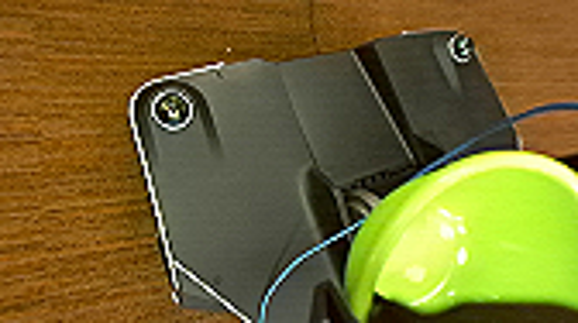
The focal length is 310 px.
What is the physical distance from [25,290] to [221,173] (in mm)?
486

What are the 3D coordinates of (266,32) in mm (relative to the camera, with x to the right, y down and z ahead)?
(-50, -287, 694)

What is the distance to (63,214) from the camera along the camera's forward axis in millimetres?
627

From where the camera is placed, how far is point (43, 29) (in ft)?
2.098

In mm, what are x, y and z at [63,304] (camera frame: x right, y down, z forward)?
(-441, 280, 609)

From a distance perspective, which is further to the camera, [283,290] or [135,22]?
[135,22]

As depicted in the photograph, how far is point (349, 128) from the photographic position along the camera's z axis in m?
0.534

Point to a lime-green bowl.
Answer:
(469, 235)

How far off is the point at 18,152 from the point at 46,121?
87 millimetres

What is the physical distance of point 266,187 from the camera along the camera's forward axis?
437mm

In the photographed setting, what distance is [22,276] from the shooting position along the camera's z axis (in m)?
0.570

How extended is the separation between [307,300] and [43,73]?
0.682 m

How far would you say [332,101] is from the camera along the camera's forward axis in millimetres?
545

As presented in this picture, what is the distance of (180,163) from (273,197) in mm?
134

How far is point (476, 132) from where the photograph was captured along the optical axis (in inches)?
22.51

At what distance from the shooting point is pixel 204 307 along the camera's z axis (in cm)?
39.4
